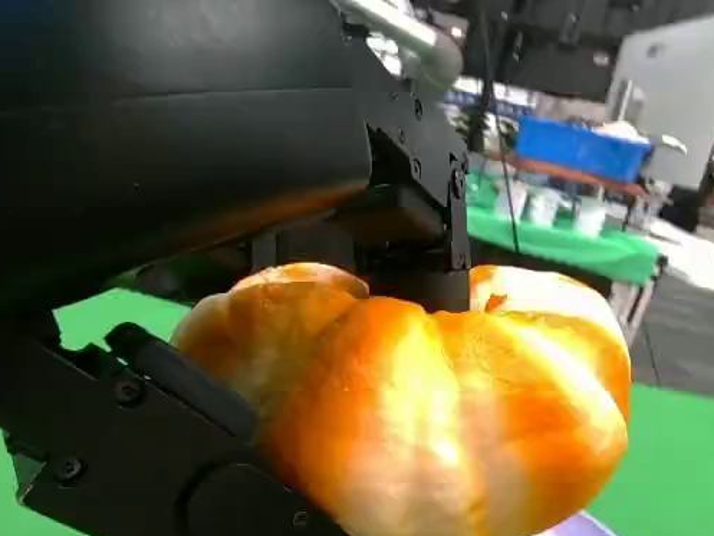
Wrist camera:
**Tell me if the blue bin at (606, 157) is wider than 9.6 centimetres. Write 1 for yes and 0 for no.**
0

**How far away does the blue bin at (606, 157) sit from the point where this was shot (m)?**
roughly 1.044 metres

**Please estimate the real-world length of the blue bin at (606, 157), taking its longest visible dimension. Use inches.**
roughly 9.3 inches

